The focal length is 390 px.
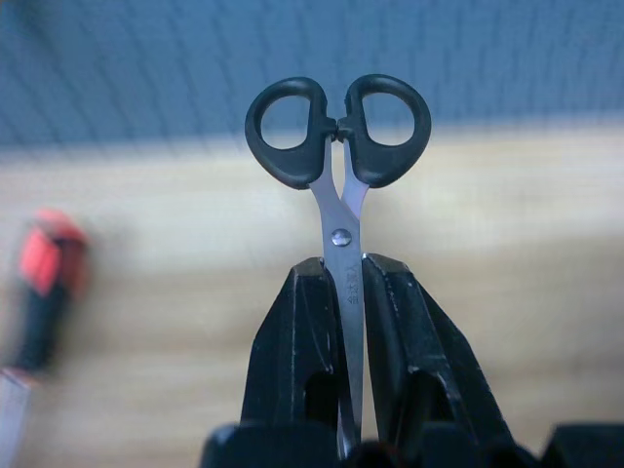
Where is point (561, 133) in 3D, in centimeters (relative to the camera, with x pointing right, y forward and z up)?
(18.5, 28.2, 7.7)

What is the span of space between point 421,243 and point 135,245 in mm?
164

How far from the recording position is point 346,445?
0.078 meters

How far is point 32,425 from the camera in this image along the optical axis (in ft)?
0.547

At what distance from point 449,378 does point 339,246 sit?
43mm

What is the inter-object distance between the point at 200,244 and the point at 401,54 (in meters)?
0.171

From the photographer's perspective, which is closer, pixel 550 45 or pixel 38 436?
pixel 38 436

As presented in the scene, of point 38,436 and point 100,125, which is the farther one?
point 100,125

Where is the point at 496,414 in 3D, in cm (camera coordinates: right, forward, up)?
(2.9, 6.1, -2.8)

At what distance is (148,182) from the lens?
24.2 cm

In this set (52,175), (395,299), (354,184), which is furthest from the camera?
(52,175)

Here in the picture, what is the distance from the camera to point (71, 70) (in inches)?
8.91

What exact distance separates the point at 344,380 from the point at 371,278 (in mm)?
23

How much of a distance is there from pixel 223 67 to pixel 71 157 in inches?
4.56

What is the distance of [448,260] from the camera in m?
0.218

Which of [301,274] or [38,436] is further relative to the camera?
[38,436]

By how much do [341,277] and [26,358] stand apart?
6.70 inches

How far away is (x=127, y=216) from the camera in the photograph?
0.228m

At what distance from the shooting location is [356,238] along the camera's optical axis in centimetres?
9.9

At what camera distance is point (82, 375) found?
7.02 inches

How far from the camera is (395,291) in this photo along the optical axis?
78 millimetres

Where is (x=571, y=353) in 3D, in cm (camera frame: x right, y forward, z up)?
(13.0, 19.1, -5.8)

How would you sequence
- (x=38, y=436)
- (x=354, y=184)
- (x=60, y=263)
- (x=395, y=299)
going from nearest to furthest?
(x=395, y=299)
(x=354, y=184)
(x=38, y=436)
(x=60, y=263)
